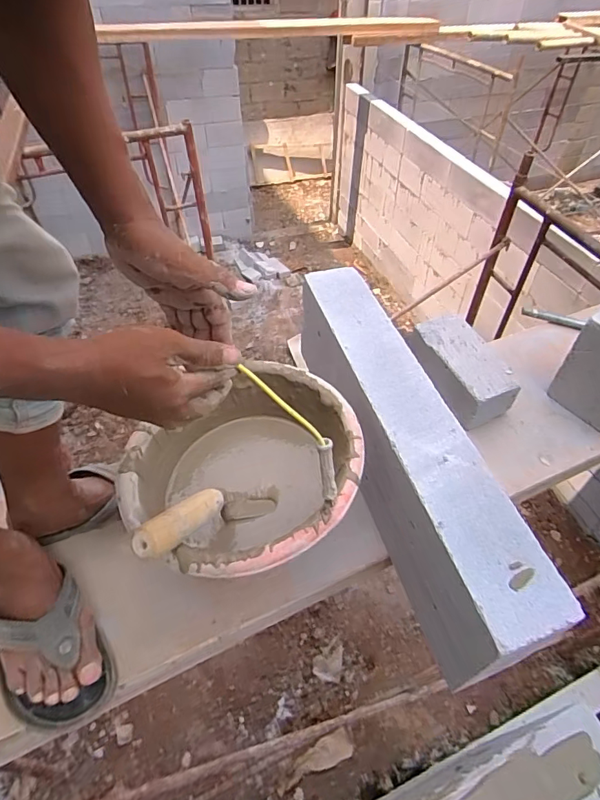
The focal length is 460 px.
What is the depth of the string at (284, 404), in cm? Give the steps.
Endpoints: (238, 364), (326, 444)
True size ≈ 11.3 cm
Apparent size = sqrt((326 - 238)^2 + (444 - 364)^2) = 119 px
Distance = focal length * true size / apparent size = 460 * 11.3 / 119 = 43.7 cm
